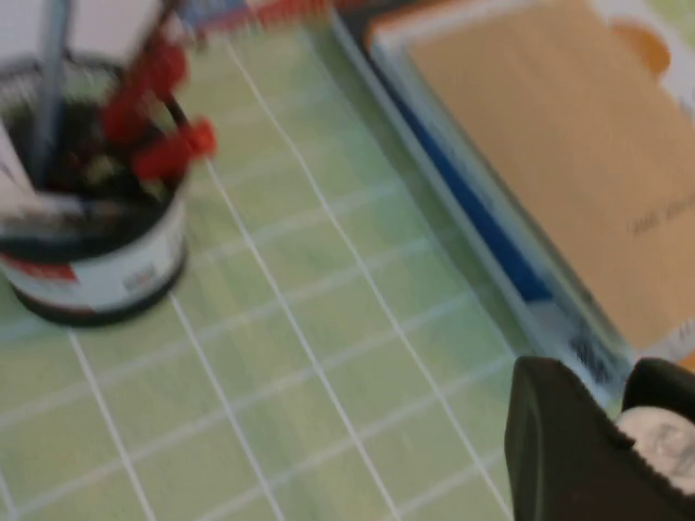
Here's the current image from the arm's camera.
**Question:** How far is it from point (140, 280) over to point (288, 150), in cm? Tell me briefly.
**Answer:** Around 12.5 cm.

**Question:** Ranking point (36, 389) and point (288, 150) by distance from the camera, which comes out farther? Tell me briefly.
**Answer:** Point (288, 150) lies farther out.

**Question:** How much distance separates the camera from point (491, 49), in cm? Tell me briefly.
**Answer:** Its depth is about 37.1 cm.

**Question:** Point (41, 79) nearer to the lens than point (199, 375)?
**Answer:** Yes

